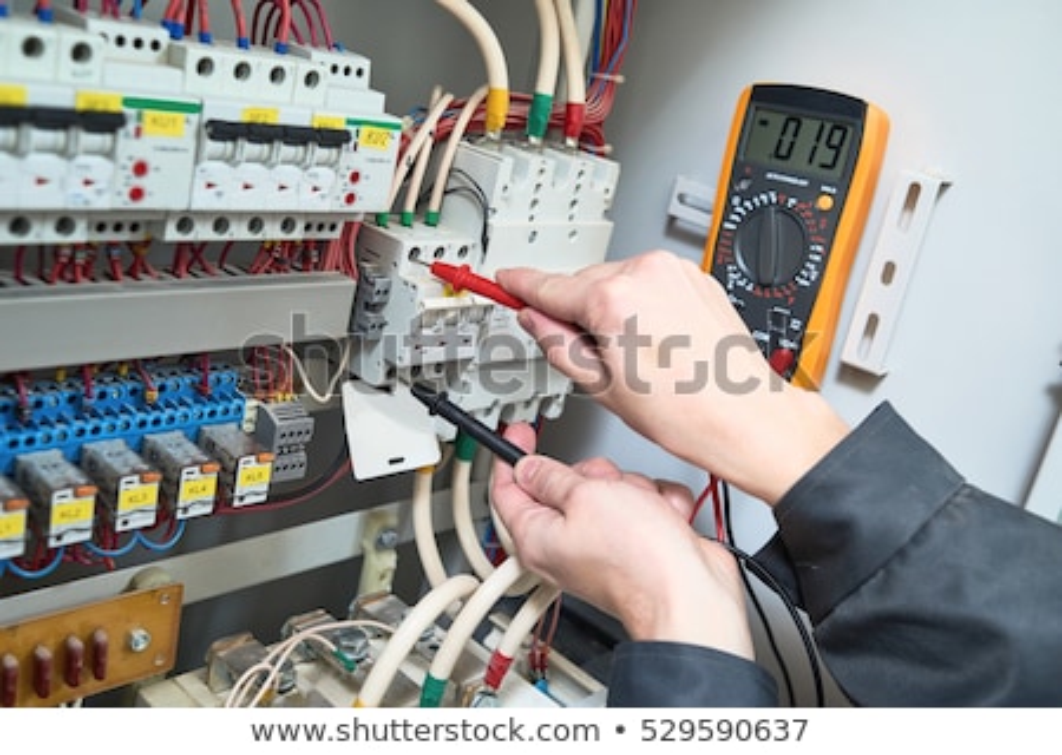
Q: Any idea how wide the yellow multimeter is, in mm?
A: 92
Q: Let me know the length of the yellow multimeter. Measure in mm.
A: 175
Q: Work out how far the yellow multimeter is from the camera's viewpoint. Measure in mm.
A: 945
